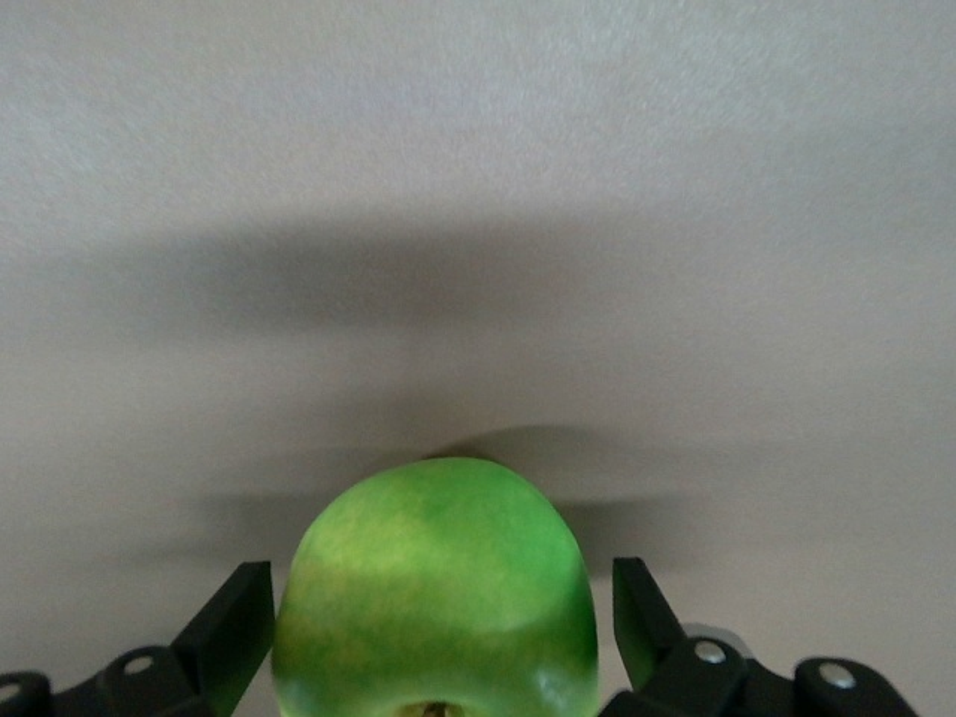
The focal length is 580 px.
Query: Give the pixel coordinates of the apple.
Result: 436,590
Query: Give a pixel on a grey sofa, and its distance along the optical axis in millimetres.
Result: No grey sofa in this image
